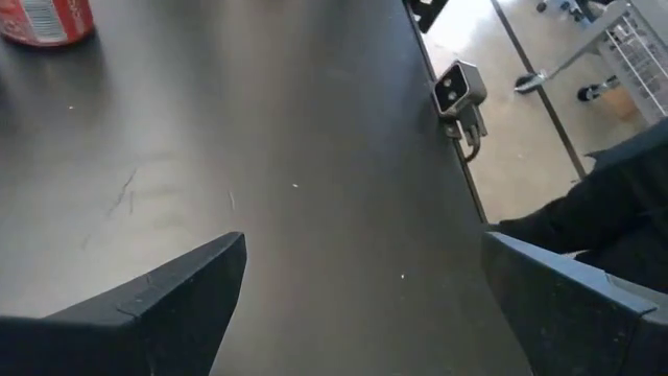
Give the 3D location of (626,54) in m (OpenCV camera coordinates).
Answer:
(1.520, -0.718, 1.754)

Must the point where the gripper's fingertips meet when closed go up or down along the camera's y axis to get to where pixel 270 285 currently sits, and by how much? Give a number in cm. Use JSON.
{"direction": "down", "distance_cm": 4.5}

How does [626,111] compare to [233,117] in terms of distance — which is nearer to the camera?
[233,117]

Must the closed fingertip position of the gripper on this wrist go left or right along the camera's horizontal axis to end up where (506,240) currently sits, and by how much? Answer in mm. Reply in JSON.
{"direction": "right", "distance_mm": 38}

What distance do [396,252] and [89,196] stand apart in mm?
223

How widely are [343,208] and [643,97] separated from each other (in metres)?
2.142

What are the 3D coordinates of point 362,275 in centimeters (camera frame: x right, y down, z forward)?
(2.0, 6.3, 25.7)

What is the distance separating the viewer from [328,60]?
355 mm

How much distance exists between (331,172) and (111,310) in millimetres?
236

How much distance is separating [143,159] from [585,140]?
7.565ft

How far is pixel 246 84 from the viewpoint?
0.304m

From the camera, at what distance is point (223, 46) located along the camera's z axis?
1.038ft

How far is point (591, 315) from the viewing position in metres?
0.066

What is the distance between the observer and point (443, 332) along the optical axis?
0.843 feet

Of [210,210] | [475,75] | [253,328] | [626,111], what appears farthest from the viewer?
[626,111]

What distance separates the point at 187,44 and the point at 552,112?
2174 millimetres

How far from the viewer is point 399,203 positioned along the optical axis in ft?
0.984

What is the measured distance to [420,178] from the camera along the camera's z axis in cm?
32.2

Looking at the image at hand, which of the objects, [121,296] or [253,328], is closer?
[121,296]

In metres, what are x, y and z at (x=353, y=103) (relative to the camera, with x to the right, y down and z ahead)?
(0.016, -0.088, 0.338)

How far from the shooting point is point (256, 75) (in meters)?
0.313

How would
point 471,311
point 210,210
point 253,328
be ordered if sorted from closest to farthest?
point 253,328
point 210,210
point 471,311

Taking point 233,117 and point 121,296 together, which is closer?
point 121,296

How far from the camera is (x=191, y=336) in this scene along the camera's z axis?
0.255 ft

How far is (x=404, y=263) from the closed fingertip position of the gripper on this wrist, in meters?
0.174

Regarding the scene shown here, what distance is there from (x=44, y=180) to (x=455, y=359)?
0.309m

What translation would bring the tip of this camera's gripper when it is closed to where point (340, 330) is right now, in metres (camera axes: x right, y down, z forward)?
(-0.007, 0.077, 0.123)
